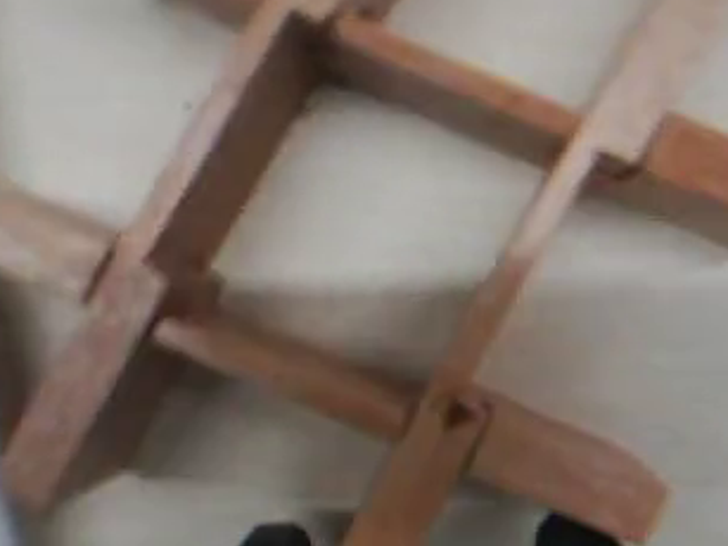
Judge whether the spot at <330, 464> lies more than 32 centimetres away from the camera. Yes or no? No.
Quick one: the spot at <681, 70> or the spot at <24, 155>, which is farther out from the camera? The spot at <24, 155>.
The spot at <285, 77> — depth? 12.1 centimetres.
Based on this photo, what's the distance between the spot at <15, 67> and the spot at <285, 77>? 3.5 centimetres.
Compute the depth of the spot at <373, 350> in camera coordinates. 13.2 centimetres.
